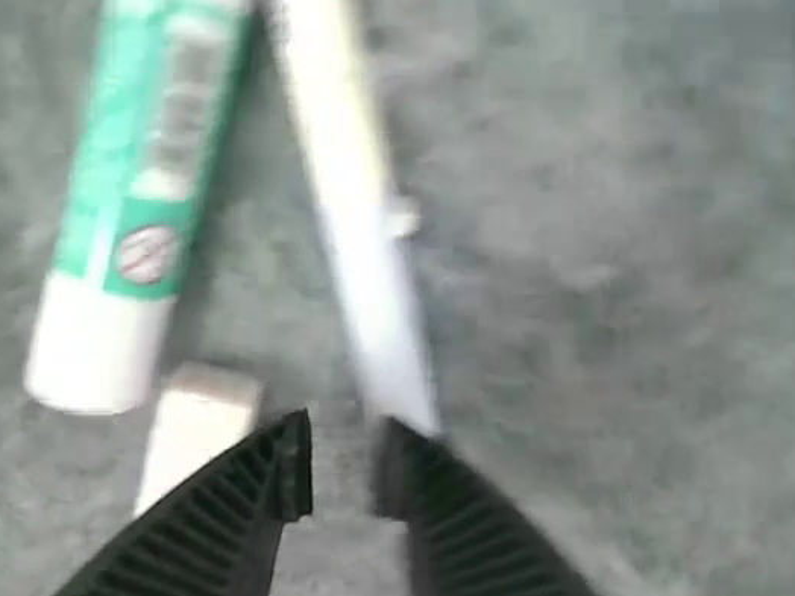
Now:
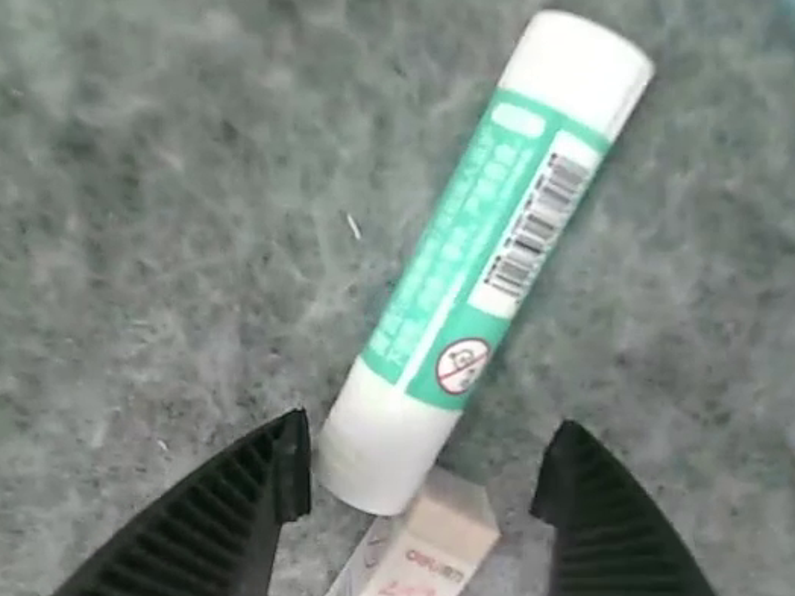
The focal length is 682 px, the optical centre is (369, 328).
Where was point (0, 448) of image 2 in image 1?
out of view
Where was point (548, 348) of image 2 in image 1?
[270, 234]
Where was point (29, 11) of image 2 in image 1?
out of view
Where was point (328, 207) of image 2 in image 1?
[19, 130]
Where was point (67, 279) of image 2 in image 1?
out of view
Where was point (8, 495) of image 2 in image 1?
out of view
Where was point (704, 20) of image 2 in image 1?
out of view
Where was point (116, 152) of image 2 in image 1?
out of view
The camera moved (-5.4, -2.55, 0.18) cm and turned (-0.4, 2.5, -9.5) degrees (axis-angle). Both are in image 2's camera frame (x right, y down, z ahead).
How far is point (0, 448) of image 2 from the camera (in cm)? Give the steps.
Same point in image 1: out of view, so can't triangulate
Depth by eye ≈ 13.0 cm
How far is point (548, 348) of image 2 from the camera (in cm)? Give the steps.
Same point in image 1: (270, 234)
Lens distortion: small
Corrected for the turn = (270, 234) rotated by (0.4, -2.5, 9.5) degrees = (257, 211)
Parallax in x = 257 - 548 = -291 px
Pixels from centre = 257 - 369 = -112 px
Depth = (focal length × move right - pixels from centre × move ahead) / parallax = (682 × (-5.4) - (-112) × 0.18) / (-291) = (-3682.8 - (-20.16)) / (-291) = -3662.64 / (-291) = 12.6 cm
